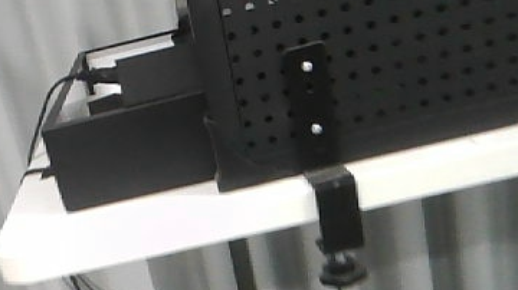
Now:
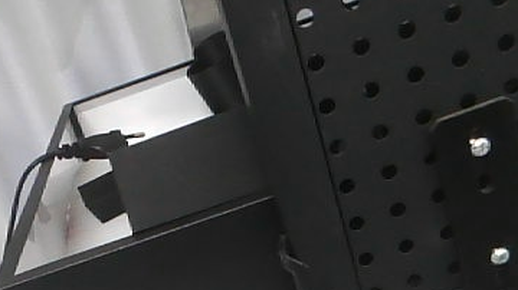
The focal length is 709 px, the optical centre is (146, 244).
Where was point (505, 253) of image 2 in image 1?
[319, 127]
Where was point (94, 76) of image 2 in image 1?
[101, 39]
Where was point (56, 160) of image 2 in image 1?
[75, 81]
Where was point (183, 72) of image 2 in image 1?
[168, 37]
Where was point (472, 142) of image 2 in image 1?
[304, 64]
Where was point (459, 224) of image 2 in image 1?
[296, 108]
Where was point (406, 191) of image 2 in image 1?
[270, 88]
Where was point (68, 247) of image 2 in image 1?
hidden
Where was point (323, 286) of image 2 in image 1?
[224, 138]
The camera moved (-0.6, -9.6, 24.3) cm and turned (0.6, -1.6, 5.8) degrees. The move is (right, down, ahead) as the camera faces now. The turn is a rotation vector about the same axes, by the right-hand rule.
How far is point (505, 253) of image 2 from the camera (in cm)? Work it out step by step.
Same point in image 1: (319, 127)
Lens distortion: small
With the camera's turn undone = (319, 127) rotated by (-0.6, 1.6, -5.8) degrees = (327, 116)
Shift in x = 327 - 505 = -178 px
Pixels from centre = 327 - 146 = 181 px
Depth = (focal length · move right - pixels from centre · move ahead) / shift = (709 · (-0.6) - 181 · 24.3) / (-178) = (-425.4 - 4398.3) / (-178) = -4823.7 / (-178) = 27.1 cm
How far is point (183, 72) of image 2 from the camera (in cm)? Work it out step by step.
Same point in image 1: (168, 37)
Lens distortion: small
With the camera's turn undone = (168, 37) rotated by (-0.6, 1.6, -5.8) degrees = (167, 43)
Shift in y = 43 - 72 = -29 px
Pixels from centre = 43 - 244 = -201 px
Depth = (focal length · move down - pixels from centre · move ahead) / shift = (709 · (-9.6) - (-201) · 24.3) / (-29) = (-6806.4 - (-4884.3)) / (-29) = -1922.1 / (-29) = 66.3 cm
